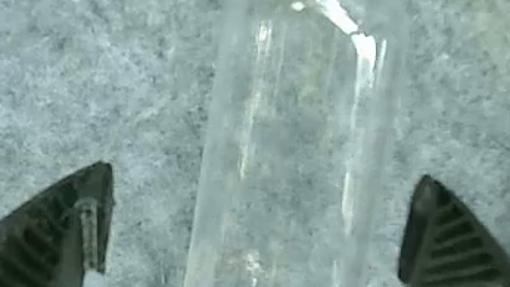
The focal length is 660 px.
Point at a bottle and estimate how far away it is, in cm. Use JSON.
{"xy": [305, 86], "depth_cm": 17.9}
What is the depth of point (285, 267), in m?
0.186
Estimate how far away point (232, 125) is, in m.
0.178
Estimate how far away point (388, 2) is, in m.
0.178
